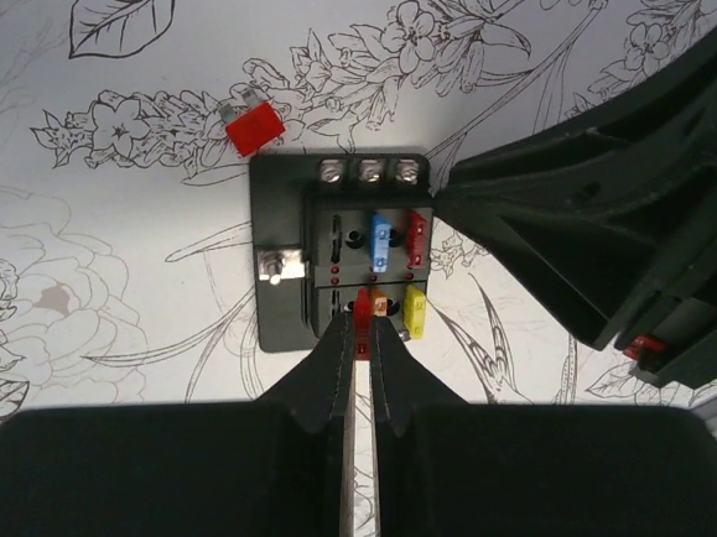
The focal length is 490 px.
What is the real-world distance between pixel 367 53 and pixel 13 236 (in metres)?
0.145

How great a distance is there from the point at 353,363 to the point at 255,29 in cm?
12.4

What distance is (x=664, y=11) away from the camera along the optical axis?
0.623 ft

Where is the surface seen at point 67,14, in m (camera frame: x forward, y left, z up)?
(0.153, 0.092, 0.080)

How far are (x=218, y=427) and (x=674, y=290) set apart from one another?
115 mm

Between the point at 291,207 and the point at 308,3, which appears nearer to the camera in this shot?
the point at 308,3

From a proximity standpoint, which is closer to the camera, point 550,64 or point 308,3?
point 308,3

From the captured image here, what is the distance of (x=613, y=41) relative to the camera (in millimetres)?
191

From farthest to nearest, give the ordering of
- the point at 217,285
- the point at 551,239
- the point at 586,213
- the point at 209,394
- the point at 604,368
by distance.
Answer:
1. the point at 604,368
2. the point at 209,394
3. the point at 217,285
4. the point at 551,239
5. the point at 586,213

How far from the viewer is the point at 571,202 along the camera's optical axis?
12.4 cm

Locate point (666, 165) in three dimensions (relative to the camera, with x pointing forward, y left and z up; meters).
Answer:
(0.092, -0.060, 0.020)

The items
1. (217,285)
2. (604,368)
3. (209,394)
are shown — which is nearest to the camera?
(217,285)

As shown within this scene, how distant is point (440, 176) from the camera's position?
0.200 metres

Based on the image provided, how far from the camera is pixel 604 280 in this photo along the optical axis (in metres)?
0.146

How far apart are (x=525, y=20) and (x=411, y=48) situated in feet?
0.151

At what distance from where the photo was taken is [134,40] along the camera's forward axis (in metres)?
0.160

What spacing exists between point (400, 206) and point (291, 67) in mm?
63

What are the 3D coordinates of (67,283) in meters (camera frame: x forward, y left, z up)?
(0.188, 0.112, -0.006)

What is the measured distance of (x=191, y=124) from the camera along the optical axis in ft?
0.569

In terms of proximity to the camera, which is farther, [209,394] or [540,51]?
[209,394]

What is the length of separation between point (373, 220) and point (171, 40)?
92 millimetres

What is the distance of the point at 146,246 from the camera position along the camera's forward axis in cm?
18.9

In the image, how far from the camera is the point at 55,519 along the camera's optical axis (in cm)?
2.9
